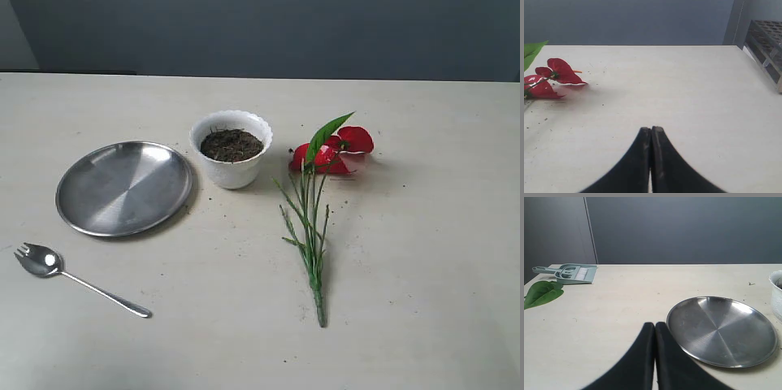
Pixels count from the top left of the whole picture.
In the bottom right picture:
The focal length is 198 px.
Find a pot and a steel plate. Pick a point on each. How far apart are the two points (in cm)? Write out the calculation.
Pot: pixel (777, 297), depth ≈ 39.1 cm
Steel plate: pixel (722, 331), depth ≈ 39.6 cm
Offset in the image plane ≈ 12.5 cm
Depth offset = 39.6 - 39.1 = 0.5 cm
Straight-line distance = √(offset in the image plane² + depth offset²) = √(12.5² + 0.5²) = 12.5 cm
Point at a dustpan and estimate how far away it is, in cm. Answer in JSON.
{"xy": [572, 273], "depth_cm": 62.3}
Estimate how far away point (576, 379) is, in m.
0.31
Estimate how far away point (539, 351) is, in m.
0.36
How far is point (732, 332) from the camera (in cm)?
39.4
